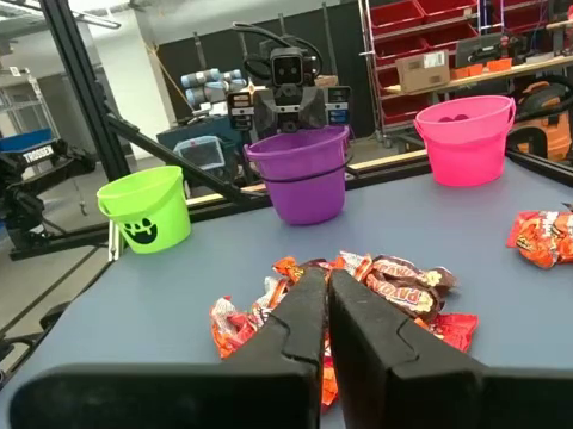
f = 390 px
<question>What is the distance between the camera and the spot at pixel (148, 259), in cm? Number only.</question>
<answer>64.5</answer>
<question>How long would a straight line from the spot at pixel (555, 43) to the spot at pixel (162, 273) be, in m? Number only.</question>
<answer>4.330</answer>
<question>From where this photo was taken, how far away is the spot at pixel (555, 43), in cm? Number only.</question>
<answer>352.5</answer>
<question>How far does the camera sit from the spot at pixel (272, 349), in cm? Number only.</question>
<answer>6.1</answer>
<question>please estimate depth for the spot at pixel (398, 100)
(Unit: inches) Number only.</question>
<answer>174.2</answer>
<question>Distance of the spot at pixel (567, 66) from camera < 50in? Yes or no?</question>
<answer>No</answer>
